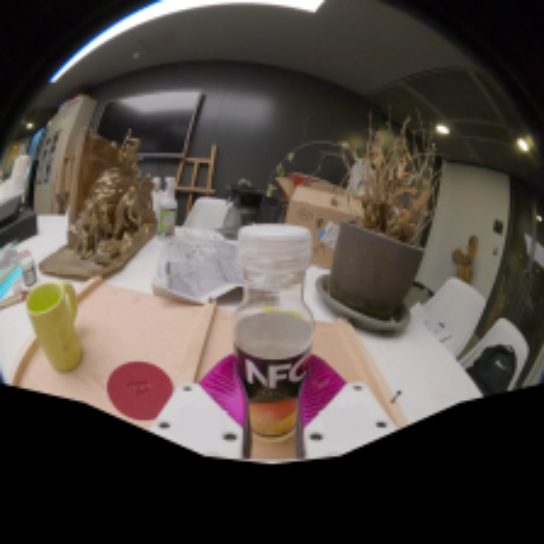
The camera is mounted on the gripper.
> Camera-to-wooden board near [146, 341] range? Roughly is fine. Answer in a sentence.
The distance from the camera to the wooden board near [146, 341] is 26 cm.
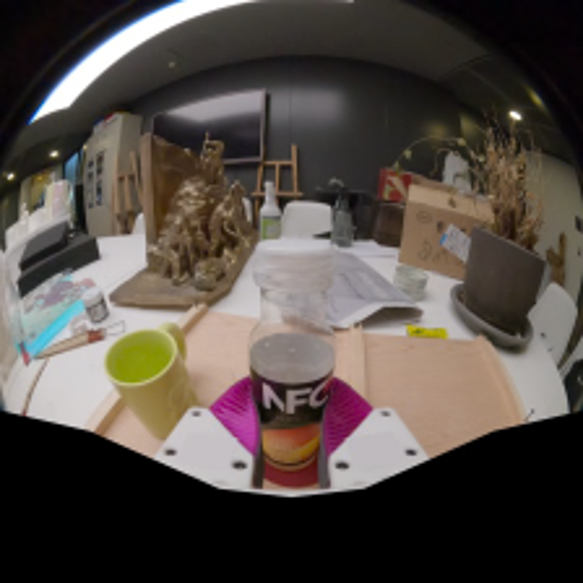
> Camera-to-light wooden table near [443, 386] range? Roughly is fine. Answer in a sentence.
The distance from the camera to the light wooden table near [443, 386] is 24 cm.
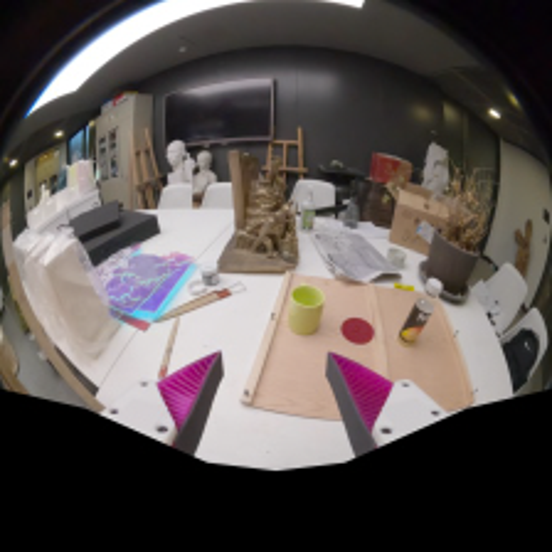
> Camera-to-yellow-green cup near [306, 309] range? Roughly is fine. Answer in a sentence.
The distance from the camera to the yellow-green cup near [306, 309] is 46 cm.
